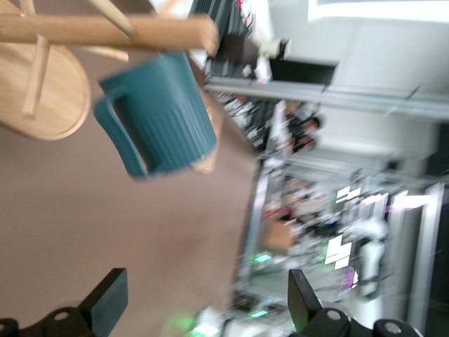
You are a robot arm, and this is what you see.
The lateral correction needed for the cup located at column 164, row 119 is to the left.
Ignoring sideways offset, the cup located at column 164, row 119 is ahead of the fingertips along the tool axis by 5.5 cm.
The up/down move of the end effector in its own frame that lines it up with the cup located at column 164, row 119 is 9.8 cm up.
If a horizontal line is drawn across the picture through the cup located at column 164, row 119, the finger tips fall below it.
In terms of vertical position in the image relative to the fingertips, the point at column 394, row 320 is further down.
